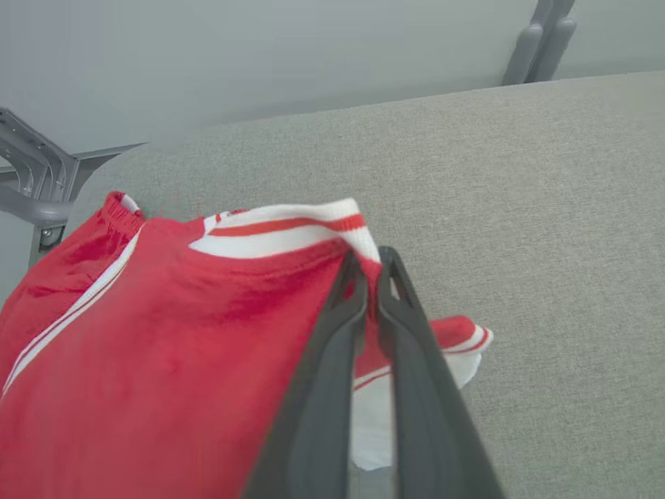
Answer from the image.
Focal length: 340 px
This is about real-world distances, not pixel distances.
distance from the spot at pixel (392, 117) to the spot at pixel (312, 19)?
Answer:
29.3 cm
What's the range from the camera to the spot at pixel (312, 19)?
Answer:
52.3 cm
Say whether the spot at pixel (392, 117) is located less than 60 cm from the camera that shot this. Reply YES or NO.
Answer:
YES
